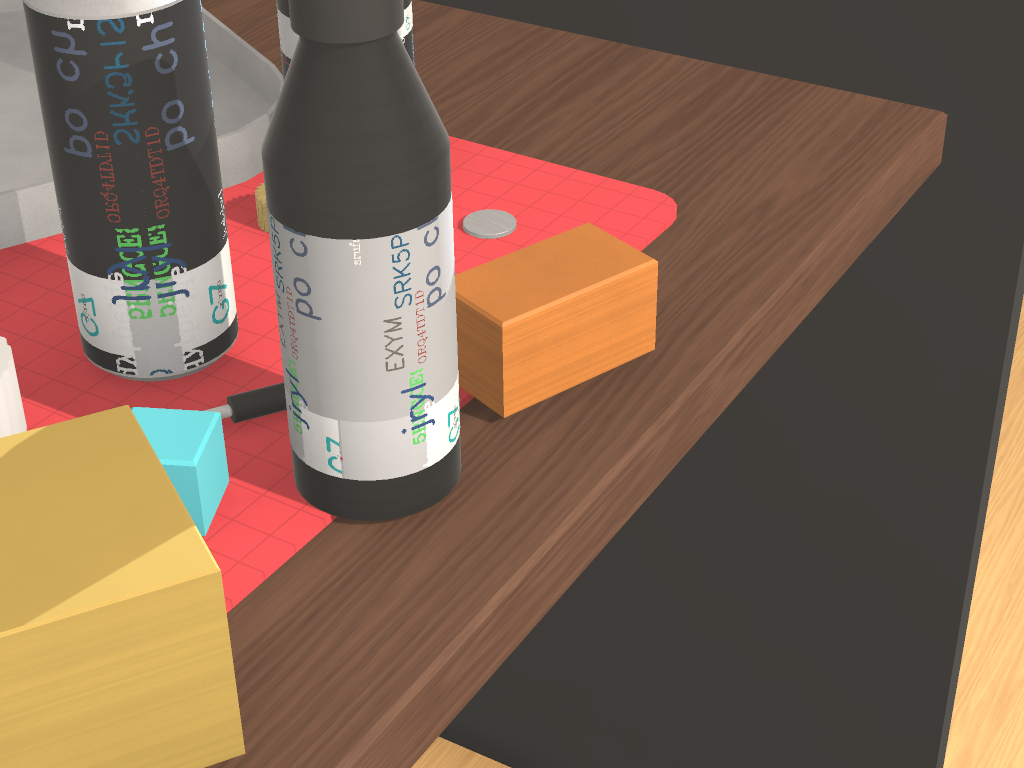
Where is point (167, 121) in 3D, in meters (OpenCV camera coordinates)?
(-0.105, -0.080, 0.538)

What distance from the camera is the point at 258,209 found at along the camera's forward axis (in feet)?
2.206

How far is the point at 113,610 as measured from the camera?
40.2 cm

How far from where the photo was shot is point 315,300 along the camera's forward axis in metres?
0.484

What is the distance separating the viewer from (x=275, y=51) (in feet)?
2.728

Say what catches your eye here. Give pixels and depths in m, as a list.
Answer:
- coin (489, 224): 0.674 m
- bottle (363, 266): 0.475 m

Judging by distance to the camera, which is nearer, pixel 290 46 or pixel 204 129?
pixel 204 129

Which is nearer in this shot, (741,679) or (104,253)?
(104,253)

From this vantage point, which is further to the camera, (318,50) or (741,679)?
(741,679)

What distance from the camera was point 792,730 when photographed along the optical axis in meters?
1.196

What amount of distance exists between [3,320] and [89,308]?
6.3 centimetres

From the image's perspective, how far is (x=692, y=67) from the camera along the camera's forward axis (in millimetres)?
809

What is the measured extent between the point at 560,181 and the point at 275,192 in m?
0.249

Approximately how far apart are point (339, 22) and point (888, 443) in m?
0.661

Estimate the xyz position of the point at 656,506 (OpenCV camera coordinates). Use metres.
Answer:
(0.095, 0.081, 1.161)

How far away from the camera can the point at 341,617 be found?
1.611 ft

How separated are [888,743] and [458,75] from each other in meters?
0.583

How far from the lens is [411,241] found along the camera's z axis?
1.564 ft
